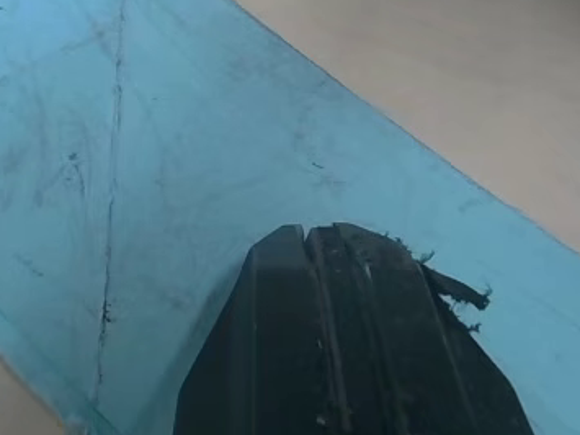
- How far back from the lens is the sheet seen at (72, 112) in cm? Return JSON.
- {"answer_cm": 11}
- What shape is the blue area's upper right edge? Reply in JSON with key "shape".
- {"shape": "nearly straight diagonal line"}
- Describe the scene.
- A dark gripper with ragged black material sticking out on its right side points at a scuffed, light blue surface. The blue area runs diagonally across the view and has a dark line along its left part. Plain tan areas show at the upper right and lower left corner.
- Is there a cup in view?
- No, there's no cup.
